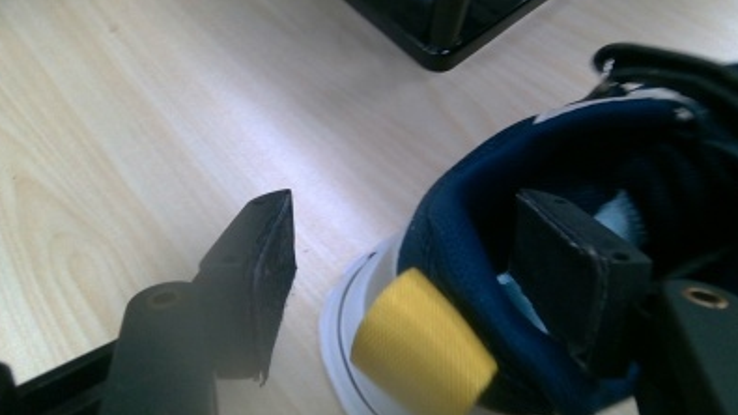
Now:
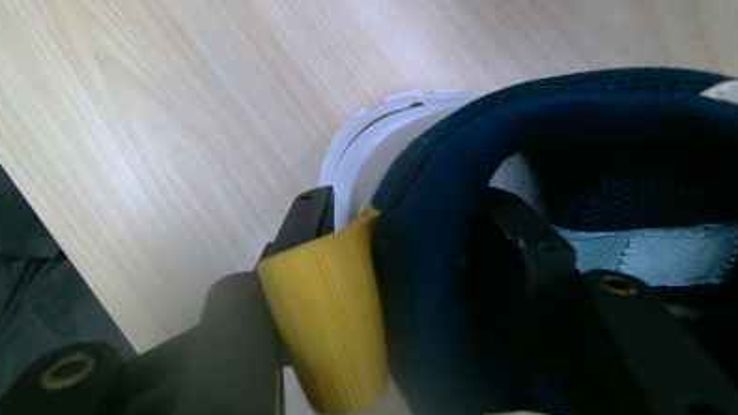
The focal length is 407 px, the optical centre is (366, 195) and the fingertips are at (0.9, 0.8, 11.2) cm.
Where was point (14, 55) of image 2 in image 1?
out of view
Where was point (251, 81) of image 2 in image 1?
[162, 192]
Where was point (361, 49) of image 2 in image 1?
[262, 168]
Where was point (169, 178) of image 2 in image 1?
[59, 283]
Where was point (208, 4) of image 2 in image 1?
[133, 138]
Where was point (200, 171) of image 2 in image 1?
[97, 273]
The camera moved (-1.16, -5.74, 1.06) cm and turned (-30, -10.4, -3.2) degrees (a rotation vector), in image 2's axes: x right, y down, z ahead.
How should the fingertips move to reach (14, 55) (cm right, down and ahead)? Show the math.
Same point in image 1: out of view, so can't triangulate
Estimated depth: about 18.0 cm
Right of the camera: about -15.8 cm
Down from the camera: about -6.3 cm
Offset = (right, down, depth) - fingertips = (-15.8, -6.3, 18.0) - (0.9, 0.8, 11.2) = (-16.7, -7.1, 6.8) cm
If I closed now, would that point be between the fingertips? no
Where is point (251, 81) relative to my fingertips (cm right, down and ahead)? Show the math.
Same point in image 1: (162, 192)
Lens distortion: small
Without the rotation = (162, 192) rotated by (30, 10.4, 3.2) degrees = (232, -46)
Parallax in y = -46 - 81 = -127 px
Pixels from centre = -46 - 195 = -241 px
Depth = (focal length * move down - pixels from centre * move ahead) / parallax = (407 * (-5.74) - (-241) * 1.06) / (-127) = (-2336.18 - (-255.46)) / (-127) = -2080.72 / (-127) = 16.4 cm
Right of the camera = (x - centre x) * depth / focal length = (251 - 366) * 16.4 / 407 = -4.6 cm
Down from the camera = (y - centre y) * depth / focal length = (81 - 195) * 16.4 / 407 = -4.6 cm
Offset = (right, down, depth) - fingertips = (-4.6, -4.6, 16.4) - (0.9, 0.8, 11.2) = (-5.5, -5.4, 5.2) cm
If I closed now, would that point be between the fingertips? no
